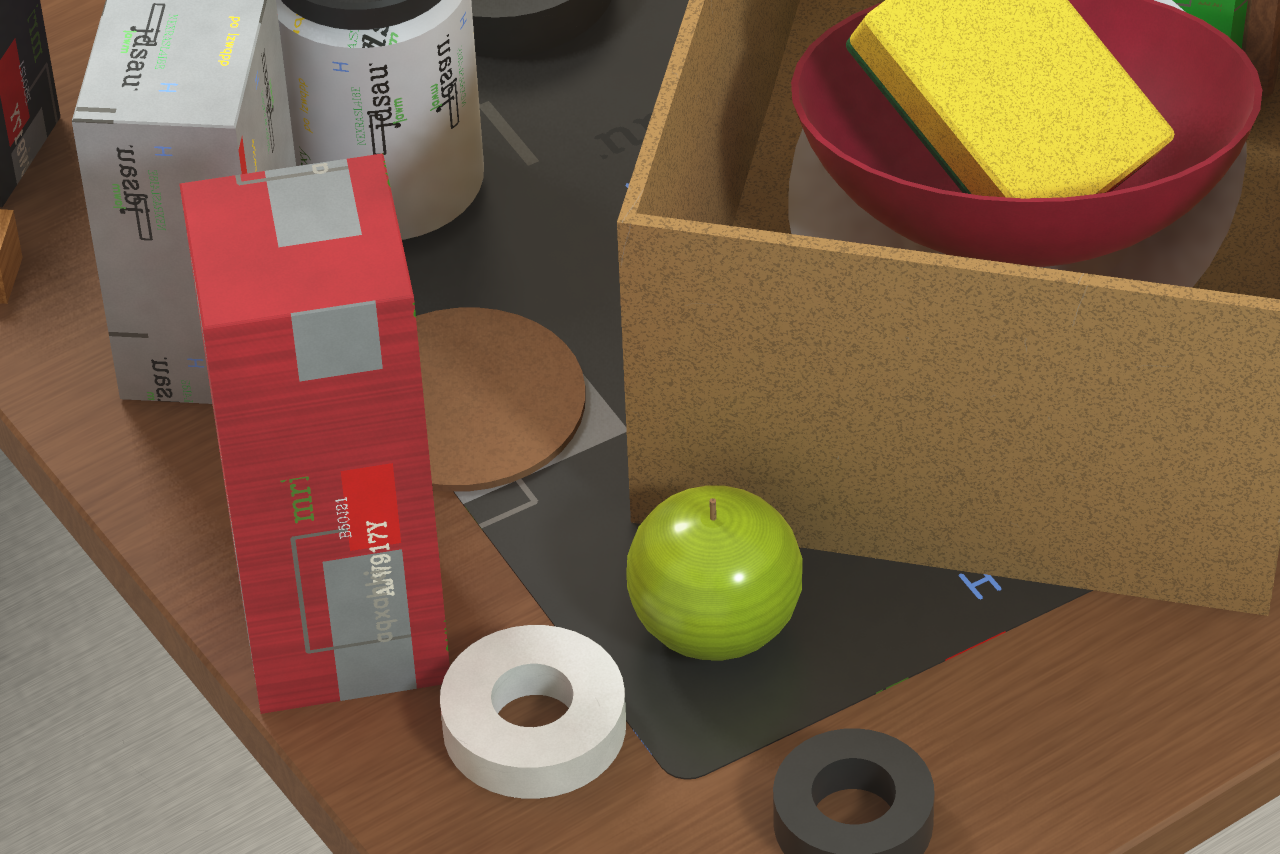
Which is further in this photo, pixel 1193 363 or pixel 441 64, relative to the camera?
pixel 441 64

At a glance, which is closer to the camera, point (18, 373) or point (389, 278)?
point (389, 278)

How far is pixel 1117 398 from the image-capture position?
1.59 m

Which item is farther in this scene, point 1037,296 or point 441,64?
point 441,64

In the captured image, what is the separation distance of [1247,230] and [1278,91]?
0.09 metres

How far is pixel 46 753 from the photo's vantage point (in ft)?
8.79

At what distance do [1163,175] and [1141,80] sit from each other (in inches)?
2.07

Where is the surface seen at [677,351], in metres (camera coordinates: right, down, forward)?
(0.015, -0.029, 1.627)

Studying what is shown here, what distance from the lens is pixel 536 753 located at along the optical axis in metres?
1.60

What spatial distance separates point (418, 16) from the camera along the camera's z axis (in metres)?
1.74

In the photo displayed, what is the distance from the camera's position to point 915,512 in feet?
5.46

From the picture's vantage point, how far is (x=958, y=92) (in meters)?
1.67

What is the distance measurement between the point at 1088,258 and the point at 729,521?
0.19m

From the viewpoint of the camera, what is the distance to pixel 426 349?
1772 millimetres

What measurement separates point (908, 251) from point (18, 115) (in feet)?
1.54

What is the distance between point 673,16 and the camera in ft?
6.30

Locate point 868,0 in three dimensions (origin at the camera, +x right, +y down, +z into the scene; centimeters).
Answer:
(10.5, -19.6, 191.9)

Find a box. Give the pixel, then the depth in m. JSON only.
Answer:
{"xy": [320, 429], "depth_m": 1.535}
